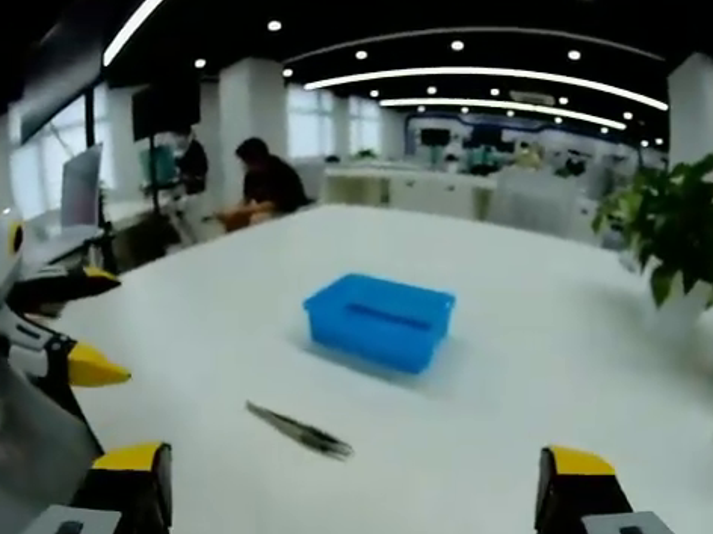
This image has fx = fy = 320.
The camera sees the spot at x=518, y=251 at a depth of 784 millimetres.
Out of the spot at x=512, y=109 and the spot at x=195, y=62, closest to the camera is the spot at x=195, y=62.
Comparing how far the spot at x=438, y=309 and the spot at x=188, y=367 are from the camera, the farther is the spot at x=438, y=309.
